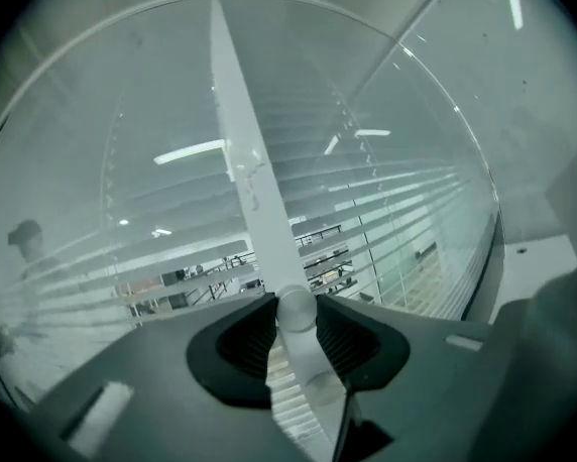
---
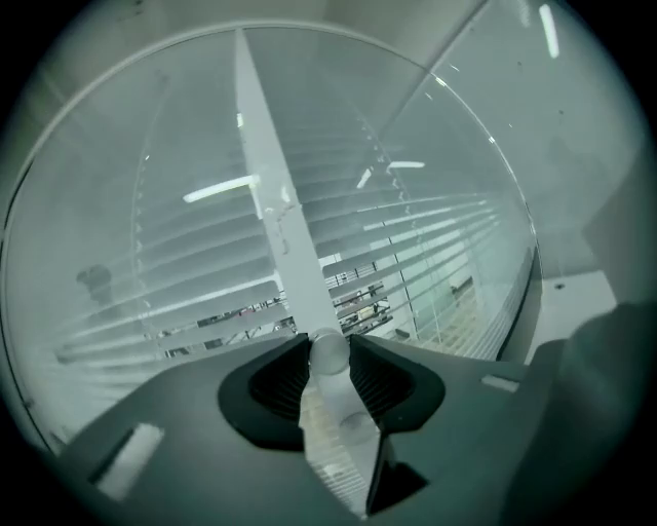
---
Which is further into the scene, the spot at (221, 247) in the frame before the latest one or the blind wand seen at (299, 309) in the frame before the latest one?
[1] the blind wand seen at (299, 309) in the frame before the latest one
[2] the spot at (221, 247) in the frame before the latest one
2
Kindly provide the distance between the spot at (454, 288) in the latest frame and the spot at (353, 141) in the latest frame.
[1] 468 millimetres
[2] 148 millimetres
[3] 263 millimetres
3
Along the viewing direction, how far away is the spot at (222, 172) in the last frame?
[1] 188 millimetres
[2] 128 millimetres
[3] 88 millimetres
2
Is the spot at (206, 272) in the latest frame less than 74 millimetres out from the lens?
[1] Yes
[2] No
2
